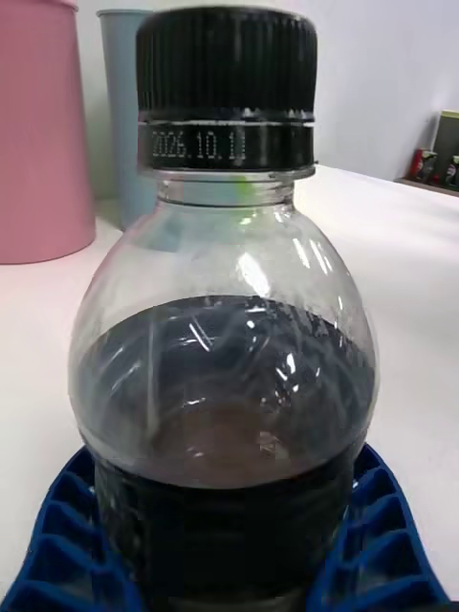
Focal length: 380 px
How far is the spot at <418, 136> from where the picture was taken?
136.9 cm.
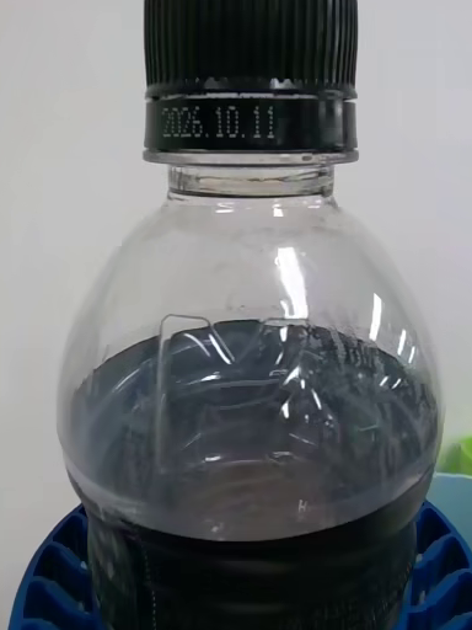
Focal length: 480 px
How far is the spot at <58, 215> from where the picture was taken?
34.8 cm.
